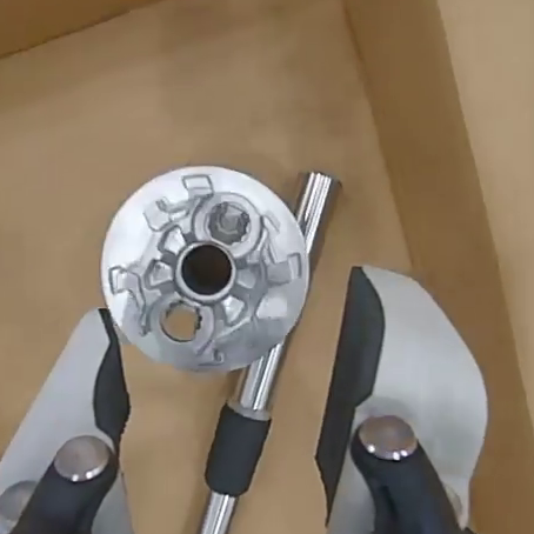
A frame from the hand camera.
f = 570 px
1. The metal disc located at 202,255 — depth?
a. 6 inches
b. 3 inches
a. 6 inches
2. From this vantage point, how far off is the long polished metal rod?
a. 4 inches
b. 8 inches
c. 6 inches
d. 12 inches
b. 8 inches
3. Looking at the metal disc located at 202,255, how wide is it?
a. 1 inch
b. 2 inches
b. 2 inches
